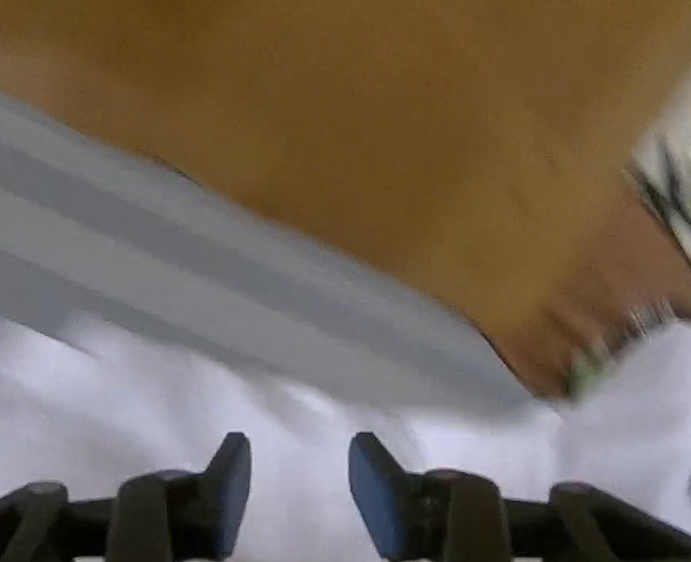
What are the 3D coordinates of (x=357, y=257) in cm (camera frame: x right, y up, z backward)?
(1.2, 2.4, -59.4)

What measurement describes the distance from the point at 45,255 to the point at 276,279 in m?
0.17

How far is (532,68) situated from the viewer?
53.3 cm

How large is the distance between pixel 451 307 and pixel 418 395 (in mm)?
264

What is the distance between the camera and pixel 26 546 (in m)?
0.07

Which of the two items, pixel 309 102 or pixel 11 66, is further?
pixel 309 102

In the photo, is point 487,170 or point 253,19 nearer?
point 253,19

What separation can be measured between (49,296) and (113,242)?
7.4 cm

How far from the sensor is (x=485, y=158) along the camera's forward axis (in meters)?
0.57

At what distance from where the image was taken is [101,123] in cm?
45.3

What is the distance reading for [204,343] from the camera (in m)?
0.30

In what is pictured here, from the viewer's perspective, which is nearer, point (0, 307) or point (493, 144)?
point (0, 307)

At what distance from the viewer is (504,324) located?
2.220 feet

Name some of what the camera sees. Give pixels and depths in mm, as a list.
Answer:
- wooden floor (293, 4): 448 mm

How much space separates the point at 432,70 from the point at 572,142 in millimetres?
186

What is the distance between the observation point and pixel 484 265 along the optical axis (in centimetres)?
63.7

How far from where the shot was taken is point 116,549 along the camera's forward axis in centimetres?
7.1

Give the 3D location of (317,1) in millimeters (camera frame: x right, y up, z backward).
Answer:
(-20, 233, -452)
